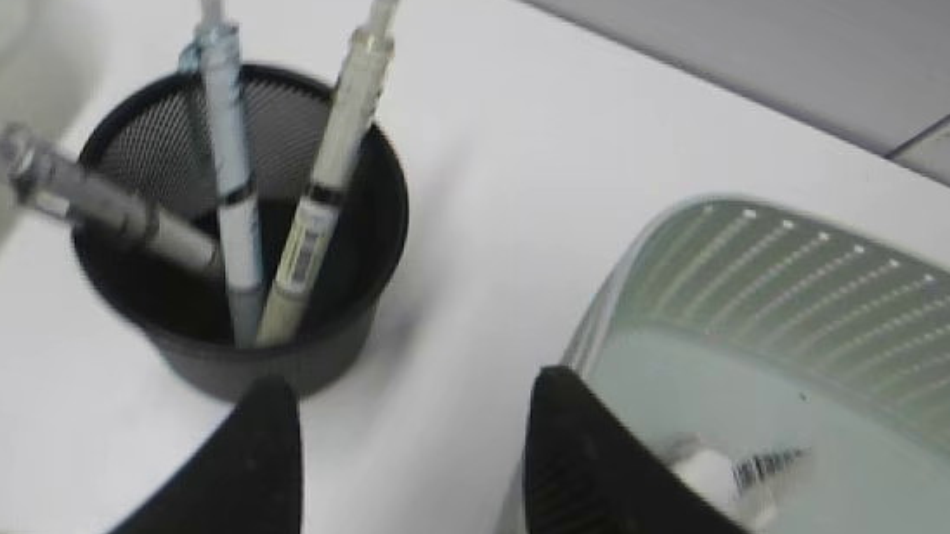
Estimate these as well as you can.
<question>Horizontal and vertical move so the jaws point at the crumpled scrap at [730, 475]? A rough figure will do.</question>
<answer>113 mm to the right; 123 mm down</answer>
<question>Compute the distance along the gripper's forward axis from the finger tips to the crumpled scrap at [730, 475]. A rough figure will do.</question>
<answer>About 143 mm</answer>
